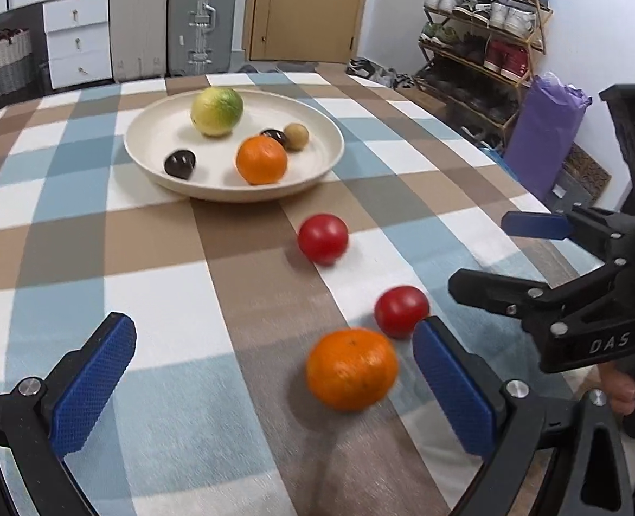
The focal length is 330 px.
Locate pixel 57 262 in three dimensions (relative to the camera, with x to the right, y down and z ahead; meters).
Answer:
(-0.167, 0.008, 0.168)

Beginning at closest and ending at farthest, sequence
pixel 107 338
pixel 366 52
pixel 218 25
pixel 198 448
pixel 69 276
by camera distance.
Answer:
1. pixel 107 338
2. pixel 198 448
3. pixel 69 276
4. pixel 218 25
5. pixel 366 52

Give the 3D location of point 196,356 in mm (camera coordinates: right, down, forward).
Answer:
(-60, 51, 156)

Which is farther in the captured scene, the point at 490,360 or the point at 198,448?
the point at 490,360

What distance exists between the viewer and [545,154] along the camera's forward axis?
1130mm

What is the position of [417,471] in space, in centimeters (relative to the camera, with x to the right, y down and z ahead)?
(5.2, 10.6, 13.5)

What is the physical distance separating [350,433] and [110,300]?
0.147 meters

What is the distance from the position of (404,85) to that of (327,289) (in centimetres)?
196.0

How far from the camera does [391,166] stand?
0.329m

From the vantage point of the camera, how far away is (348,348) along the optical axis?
0.142m

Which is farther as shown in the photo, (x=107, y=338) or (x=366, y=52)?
(x=366, y=52)

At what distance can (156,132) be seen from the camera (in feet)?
0.912

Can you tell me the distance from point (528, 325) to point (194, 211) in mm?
220

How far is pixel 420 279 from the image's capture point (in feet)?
0.739

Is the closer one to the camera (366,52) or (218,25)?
(218,25)

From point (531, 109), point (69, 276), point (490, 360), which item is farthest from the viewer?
point (531, 109)

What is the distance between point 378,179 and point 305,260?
13.4 cm

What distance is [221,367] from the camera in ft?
0.511

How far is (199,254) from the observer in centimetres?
20.2

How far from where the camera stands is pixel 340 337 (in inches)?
5.90

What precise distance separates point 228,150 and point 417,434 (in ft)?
0.881

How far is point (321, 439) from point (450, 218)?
220 millimetres

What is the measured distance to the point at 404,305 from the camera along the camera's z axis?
173 mm
